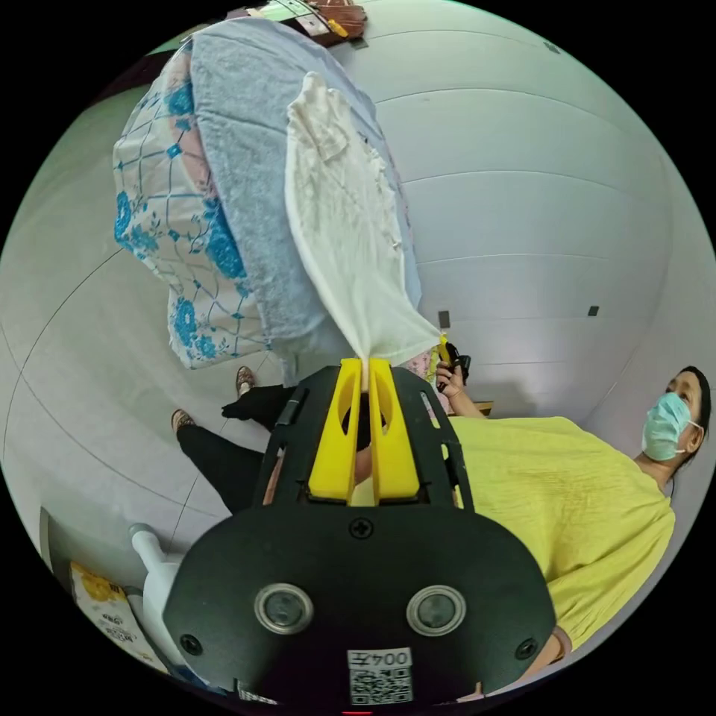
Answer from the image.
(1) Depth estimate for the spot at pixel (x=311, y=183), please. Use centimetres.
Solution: 28.5 cm from the camera.
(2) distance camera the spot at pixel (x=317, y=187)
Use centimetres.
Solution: That's 31.7 cm.
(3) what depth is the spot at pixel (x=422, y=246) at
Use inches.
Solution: I'd say 64.2 in.
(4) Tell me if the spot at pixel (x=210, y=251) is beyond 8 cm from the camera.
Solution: yes
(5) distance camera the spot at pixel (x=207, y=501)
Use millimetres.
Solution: 955 mm.
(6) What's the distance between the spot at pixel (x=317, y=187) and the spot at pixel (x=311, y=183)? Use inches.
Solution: Roughly 1.5 in.
